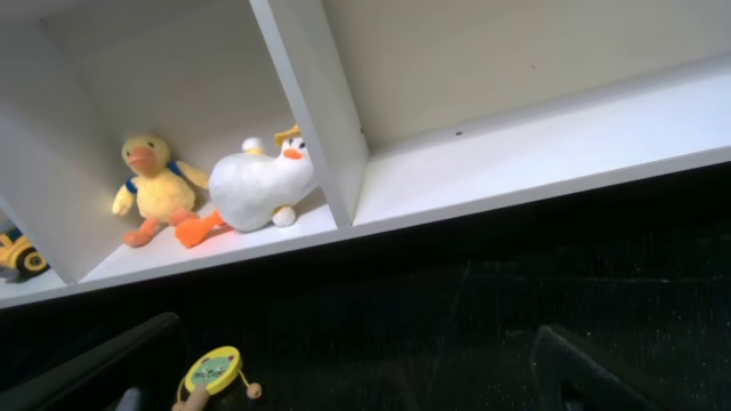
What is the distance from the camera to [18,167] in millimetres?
382

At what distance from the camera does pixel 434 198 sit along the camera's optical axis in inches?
13.44

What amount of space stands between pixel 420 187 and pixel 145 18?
14.75 inches

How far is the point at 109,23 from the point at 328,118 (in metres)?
0.307

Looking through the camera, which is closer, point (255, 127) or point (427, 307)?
point (427, 307)

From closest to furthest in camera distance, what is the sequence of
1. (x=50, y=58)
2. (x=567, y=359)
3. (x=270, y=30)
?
1. (x=567, y=359)
2. (x=270, y=30)
3. (x=50, y=58)

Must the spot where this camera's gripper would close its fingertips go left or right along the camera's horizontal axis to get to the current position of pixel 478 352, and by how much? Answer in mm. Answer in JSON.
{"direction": "right", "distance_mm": 85}

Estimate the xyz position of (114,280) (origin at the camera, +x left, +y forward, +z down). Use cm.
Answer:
(27.5, 40.5, 7.8)

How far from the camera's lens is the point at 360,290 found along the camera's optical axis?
1.245 ft

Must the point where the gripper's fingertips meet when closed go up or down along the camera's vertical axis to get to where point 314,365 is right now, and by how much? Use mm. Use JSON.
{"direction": "down", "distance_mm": 105}

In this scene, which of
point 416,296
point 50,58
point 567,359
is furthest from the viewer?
point 50,58

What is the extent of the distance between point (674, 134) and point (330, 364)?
13.54 inches

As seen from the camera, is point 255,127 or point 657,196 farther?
point 255,127

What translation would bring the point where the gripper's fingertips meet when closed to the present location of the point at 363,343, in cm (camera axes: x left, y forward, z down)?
(0.2, 22.6, 8.7)

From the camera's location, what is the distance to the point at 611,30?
421mm

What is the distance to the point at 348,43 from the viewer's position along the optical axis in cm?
44.7

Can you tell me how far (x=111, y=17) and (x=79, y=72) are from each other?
0.087 metres

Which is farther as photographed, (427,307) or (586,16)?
(586,16)

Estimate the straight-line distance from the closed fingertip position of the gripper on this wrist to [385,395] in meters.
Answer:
0.210

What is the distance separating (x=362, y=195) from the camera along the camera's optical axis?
0.393 m

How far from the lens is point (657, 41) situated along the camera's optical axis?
42.3cm

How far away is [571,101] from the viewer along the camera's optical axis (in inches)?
17.33

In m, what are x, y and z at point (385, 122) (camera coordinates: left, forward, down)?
(-0.026, 0.495, -0.115)

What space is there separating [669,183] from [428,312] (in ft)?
0.889

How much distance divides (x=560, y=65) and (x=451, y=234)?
247 millimetres

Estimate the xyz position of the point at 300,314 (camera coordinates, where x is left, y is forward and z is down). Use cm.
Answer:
(6.5, 37.6, 10.6)

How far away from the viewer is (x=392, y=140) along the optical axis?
19.83 inches
